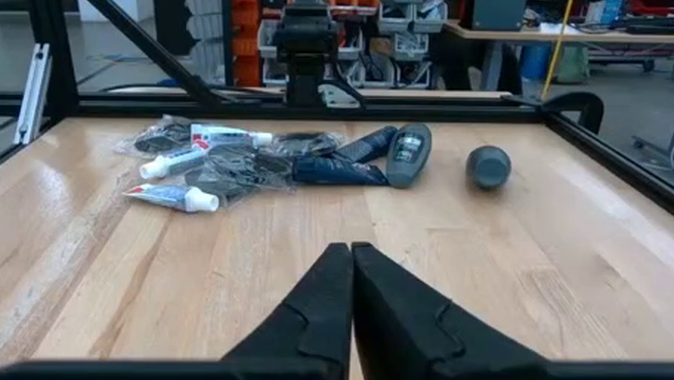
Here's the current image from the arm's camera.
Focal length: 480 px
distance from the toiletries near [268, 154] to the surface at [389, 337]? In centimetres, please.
They're about 48.6 cm apart.
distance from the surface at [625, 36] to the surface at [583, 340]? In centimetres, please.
They're about 238.0 cm apart.
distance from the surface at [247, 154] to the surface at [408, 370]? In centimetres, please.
They're about 49.6 cm apart.
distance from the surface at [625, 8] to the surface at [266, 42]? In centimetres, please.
They're about 190.6 cm apart.
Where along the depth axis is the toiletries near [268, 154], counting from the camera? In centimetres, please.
Roughly 54.9 cm from the viewpoint.
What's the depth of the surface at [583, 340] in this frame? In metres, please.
Close to 0.326 m.
